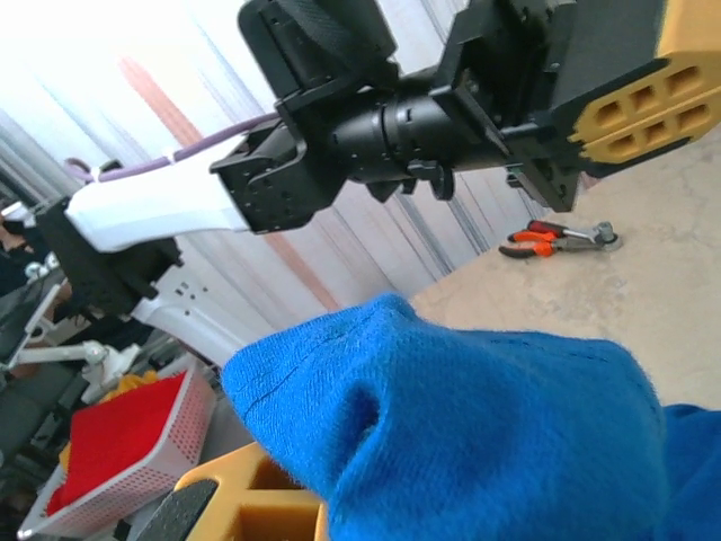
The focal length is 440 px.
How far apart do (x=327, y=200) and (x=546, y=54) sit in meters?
0.142

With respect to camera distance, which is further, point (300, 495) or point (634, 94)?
point (634, 94)

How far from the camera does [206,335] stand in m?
0.464

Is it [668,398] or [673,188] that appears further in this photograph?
[673,188]

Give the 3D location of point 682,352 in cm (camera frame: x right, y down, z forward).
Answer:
(32.5, 8.4, 44.0)

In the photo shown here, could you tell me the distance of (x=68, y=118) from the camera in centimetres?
66.8

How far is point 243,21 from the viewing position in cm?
22.9

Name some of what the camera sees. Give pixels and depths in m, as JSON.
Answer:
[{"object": "white basket", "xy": [124, 462], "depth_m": 0.741}, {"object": "beige table", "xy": [631, 303], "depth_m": 0.517}]

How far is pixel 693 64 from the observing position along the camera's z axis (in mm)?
145

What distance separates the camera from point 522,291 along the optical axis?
0.636 m

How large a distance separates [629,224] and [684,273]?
12.6 centimetres

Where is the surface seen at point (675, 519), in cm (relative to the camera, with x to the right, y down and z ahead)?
(23.6, 18.7, 32.8)

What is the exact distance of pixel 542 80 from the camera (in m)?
0.185

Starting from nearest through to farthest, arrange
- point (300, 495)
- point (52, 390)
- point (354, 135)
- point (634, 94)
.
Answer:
1. point (300, 495)
2. point (634, 94)
3. point (354, 135)
4. point (52, 390)

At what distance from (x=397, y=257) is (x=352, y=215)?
119 mm

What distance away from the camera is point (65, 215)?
37.7 cm

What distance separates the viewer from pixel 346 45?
0.218m

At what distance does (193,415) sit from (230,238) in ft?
1.051
